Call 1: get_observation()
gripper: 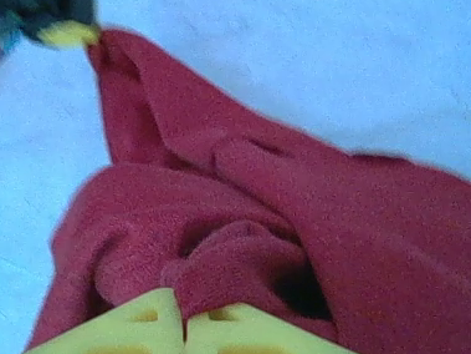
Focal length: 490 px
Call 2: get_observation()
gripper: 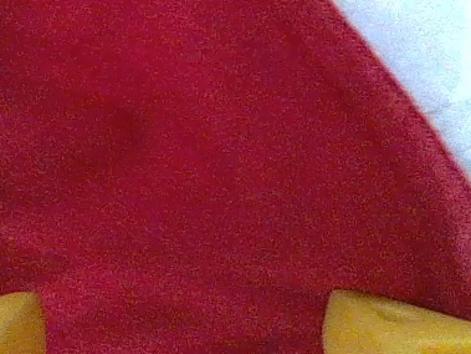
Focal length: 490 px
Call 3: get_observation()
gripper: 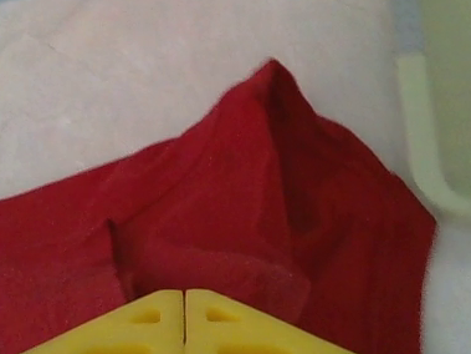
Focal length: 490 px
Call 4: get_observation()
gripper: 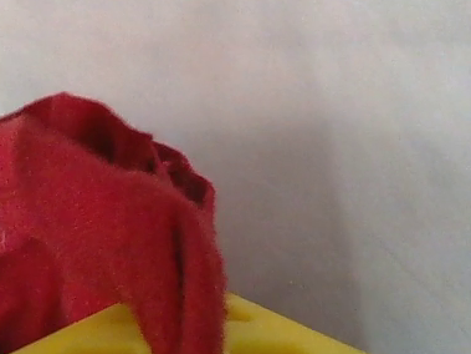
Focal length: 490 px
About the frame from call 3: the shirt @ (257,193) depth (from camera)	10 inches
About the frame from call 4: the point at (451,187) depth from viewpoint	7 inches
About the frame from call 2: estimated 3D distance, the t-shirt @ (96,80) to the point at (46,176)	1 inch
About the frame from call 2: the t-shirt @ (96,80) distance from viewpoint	4 inches
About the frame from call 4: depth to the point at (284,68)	9 inches
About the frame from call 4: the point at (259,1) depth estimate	9 inches
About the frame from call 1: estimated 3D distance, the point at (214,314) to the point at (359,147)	11 inches
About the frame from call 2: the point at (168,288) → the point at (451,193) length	2 inches
